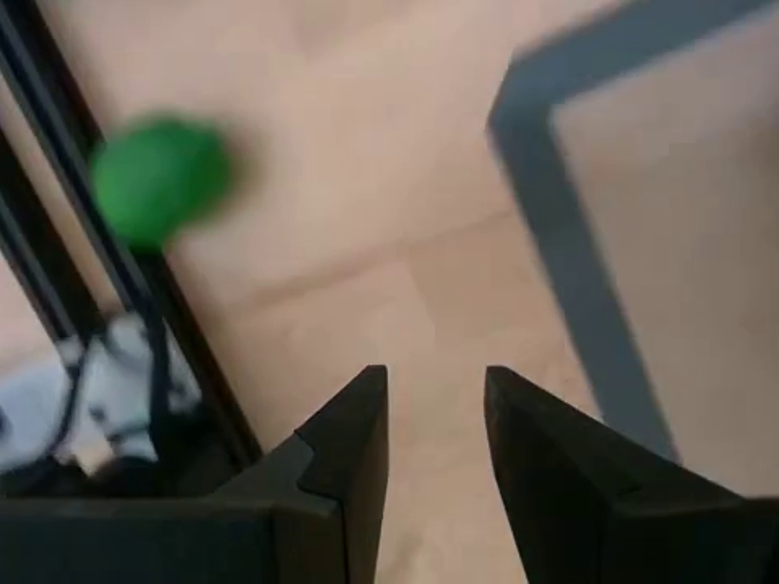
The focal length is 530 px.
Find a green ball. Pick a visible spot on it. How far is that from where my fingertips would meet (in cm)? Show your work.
Where the fingertips would meet: at (435, 388), depth ≈ 11.0 cm
Green ball: at (161, 164), depth ≈ 21.4 cm
Forward = object depth - fingertip depth = 21.4 - 11.0 = 10.4 cm
Right of the fingertips ≈ -10.2 cm
Down from the fingertips ≈ -7.3 cm
Straight-line distance = √(forward² + right² + down²) = √(10.4² + (-10.2)² + (-7.3)²) = 16.3 cm
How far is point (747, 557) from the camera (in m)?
0.037
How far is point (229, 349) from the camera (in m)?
0.276
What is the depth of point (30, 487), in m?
0.179
